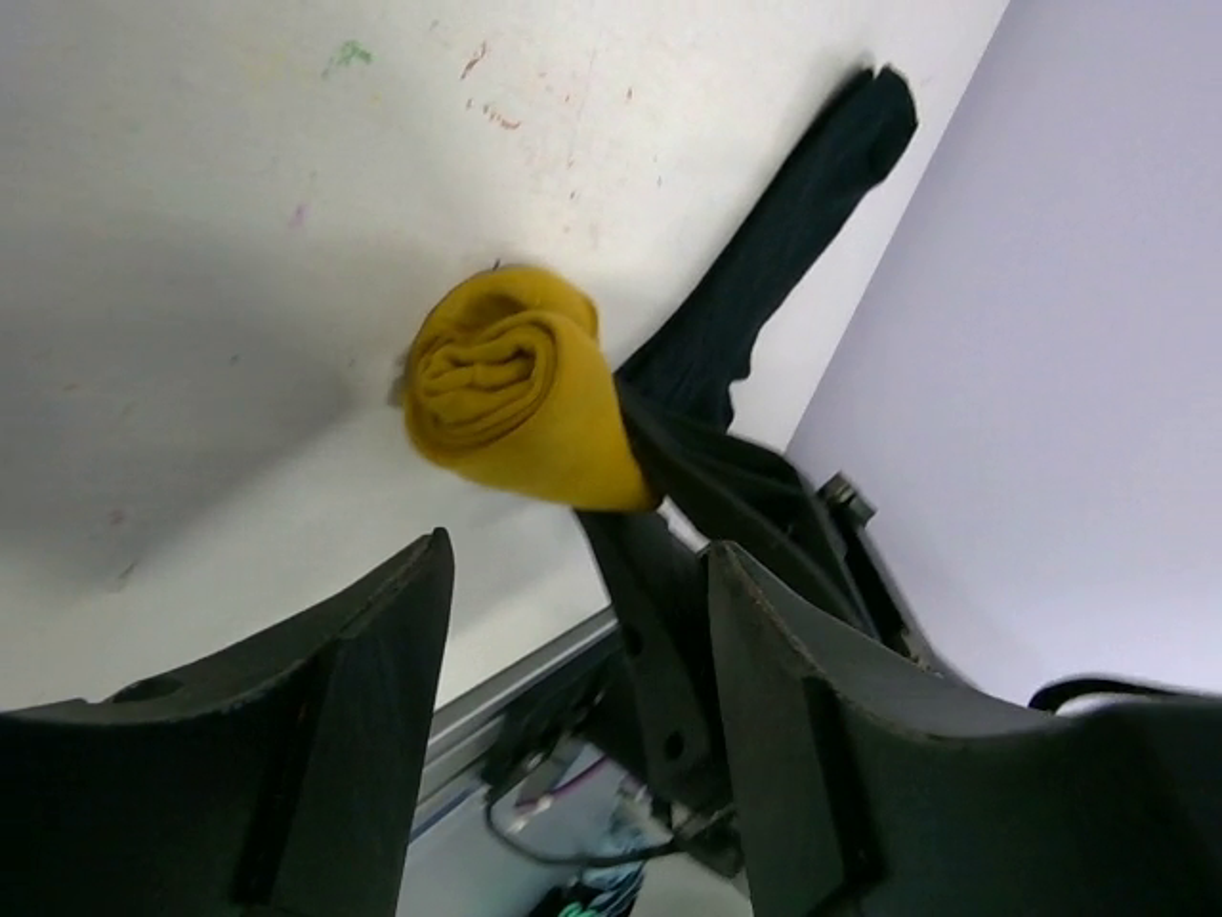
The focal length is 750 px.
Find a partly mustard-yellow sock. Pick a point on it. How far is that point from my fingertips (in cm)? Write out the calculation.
Where the fingertips would meet: at (578, 552), depth ≈ 14.9 cm
Partly mustard-yellow sock: at (510, 405), depth ≈ 16.8 cm
Forward = object depth - fingertip depth = 16.8 - 14.9 = 1.9 cm
Right of the fingertips ≈ -1.6 cm
Down from the fingertips ≈ -3.1 cm
Straight-line distance = sqrt(forward^2 + right^2 + down^2) = sqrt(1.9^2 + (-1.6)^2 + (-3.1)^2) = 4.0 cm
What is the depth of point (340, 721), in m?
0.089
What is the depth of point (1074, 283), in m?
0.551
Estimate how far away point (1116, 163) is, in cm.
53.0
